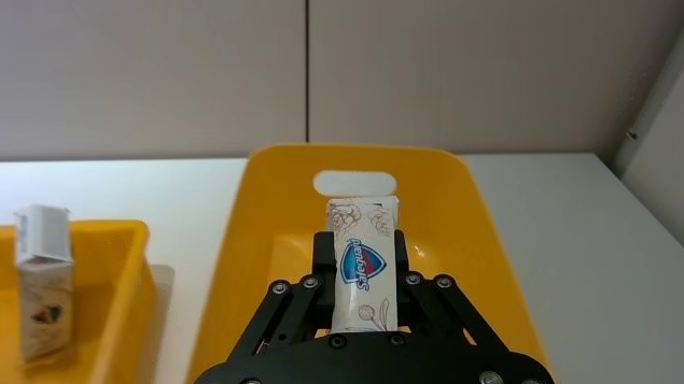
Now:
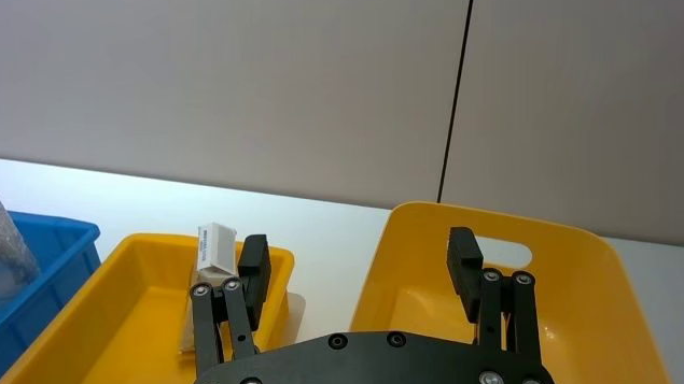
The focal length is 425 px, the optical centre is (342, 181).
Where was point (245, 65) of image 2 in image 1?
[47, 4]
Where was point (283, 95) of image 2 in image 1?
[108, 40]
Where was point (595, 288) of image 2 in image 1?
[454, 204]
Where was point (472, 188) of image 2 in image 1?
[337, 123]
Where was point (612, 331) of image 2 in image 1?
[470, 241]
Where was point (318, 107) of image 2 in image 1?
[154, 51]
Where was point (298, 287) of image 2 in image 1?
[164, 256]
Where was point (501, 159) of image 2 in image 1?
[361, 90]
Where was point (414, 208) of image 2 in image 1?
[273, 152]
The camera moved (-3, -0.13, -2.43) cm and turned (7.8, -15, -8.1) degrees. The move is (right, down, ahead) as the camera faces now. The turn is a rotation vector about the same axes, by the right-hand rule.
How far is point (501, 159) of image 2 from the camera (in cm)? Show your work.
Same point in image 1: (361, 90)
Lens distortion: small
Without the rotation = (361, 90) rotated by (-7.8, 15, 8.1) degrees = (484, 158)
Shift in x = 484 − 501 = -17 px
Pixels from centre = 484 − 342 = 142 px
Depth = (focal length × move right − pixels from centre × move ahead) ÷ shift = (425 × (-3) − 142 × (-2.43)) ÷ (-17) = (-1275 − (-345.06)) ÷ (-17) = -929.94 ÷ (-17) = 54.7 cm
